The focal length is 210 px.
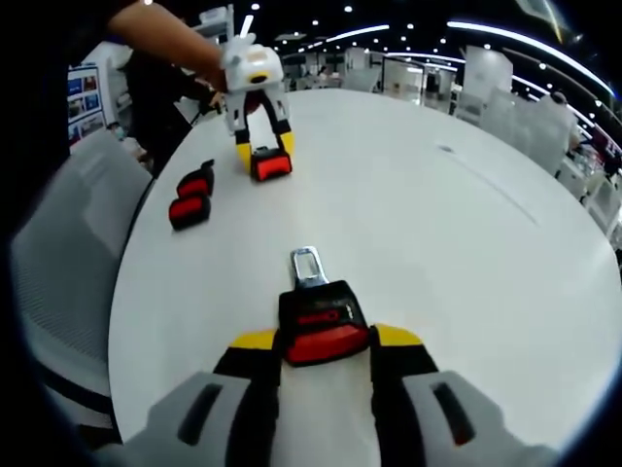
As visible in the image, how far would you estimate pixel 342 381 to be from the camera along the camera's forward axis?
10.1 centimetres

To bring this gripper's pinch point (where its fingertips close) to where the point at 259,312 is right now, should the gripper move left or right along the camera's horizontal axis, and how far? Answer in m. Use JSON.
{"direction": "left", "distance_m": 0.046}

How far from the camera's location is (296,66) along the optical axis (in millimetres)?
4285

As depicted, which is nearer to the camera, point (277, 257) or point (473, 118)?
point (277, 257)

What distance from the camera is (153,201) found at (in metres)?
0.270

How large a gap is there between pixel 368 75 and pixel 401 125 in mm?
1211

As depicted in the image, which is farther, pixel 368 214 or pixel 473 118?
pixel 473 118

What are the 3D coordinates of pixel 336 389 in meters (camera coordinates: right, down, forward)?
(0.011, 0.089, 0.098)

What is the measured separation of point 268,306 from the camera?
14.0 cm

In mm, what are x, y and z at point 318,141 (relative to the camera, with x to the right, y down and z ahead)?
(2, -188, 367)

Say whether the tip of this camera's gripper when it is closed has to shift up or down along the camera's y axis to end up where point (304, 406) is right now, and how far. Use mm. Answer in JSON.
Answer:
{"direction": "down", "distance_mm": 36}

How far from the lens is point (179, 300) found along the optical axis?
0.468ft

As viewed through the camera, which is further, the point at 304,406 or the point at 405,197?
the point at 405,197

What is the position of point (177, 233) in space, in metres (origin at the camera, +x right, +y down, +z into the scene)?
(-0.166, -0.006, 0.203)

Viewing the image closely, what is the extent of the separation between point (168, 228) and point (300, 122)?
17.26 inches

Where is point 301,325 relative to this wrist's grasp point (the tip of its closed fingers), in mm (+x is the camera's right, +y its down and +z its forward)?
(-12, -16, -23)

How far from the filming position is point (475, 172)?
0.283m

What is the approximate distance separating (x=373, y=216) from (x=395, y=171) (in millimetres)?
115

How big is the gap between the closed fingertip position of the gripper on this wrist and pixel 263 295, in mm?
53

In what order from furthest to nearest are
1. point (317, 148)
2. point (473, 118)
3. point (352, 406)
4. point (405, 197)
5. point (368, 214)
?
point (473, 118), point (317, 148), point (405, 197), point (368, 214), point (352, 406)

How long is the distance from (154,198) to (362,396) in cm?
40.1

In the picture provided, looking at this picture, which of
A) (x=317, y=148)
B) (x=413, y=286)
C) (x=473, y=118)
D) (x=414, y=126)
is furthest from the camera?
(x=473, y=118)

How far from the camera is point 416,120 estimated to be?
540mm

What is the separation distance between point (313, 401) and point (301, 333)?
4.7 cm

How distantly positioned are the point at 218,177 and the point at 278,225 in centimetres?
17.4

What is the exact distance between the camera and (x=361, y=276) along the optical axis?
155mm

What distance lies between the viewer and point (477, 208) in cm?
20.9
